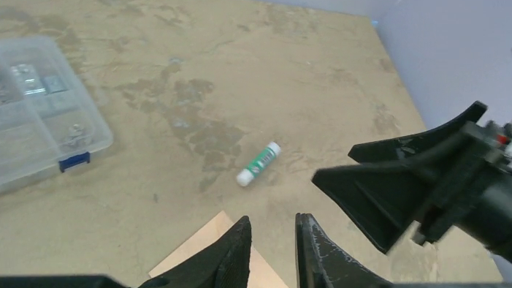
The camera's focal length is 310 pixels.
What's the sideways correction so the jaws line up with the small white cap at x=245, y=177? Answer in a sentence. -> I'd say 5.6 centimeters to the left.
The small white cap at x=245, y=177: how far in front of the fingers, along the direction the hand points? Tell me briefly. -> The small white cap at x=245, y=177: 18.5 centimeters.
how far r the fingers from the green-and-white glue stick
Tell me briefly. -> 30.4 centimeters.
